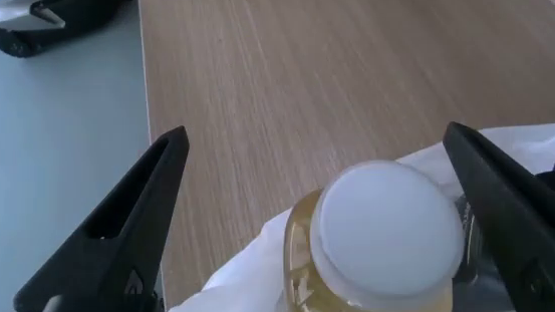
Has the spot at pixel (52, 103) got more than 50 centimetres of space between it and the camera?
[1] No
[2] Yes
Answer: 2
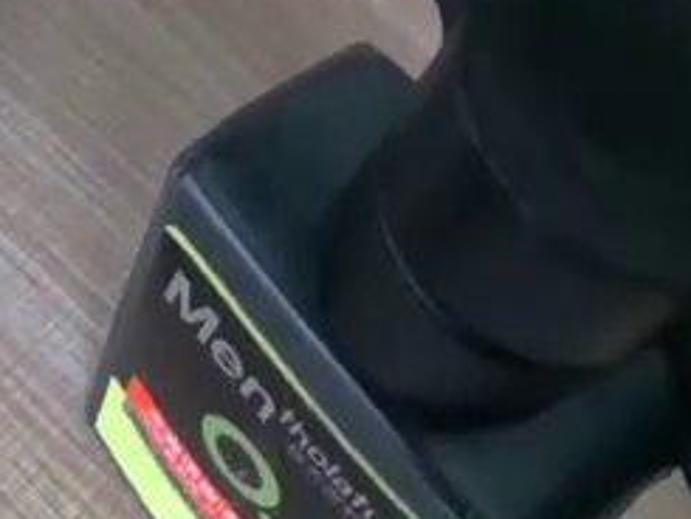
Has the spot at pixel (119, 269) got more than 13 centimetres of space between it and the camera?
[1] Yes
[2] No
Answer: 1
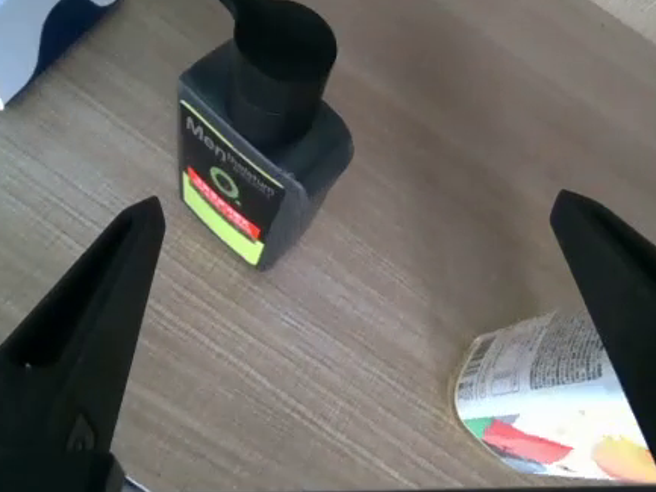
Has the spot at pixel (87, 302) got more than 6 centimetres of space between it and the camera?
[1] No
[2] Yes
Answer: 2
